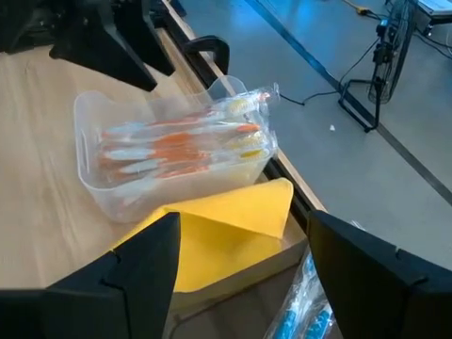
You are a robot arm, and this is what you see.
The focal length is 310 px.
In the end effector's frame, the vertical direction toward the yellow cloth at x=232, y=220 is down.
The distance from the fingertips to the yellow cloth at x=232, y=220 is 20.3 centimetres.
